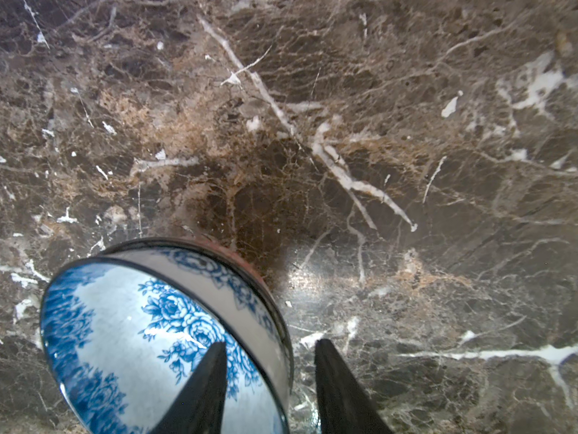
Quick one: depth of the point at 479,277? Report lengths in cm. 16.7 cm.
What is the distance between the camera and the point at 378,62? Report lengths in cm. 14.0 cm.
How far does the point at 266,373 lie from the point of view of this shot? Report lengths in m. 0.077 m.
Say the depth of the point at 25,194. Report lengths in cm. 15.3 cm.
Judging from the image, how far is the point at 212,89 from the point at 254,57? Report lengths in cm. 3.0 cm.
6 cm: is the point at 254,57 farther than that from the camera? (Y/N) Y.
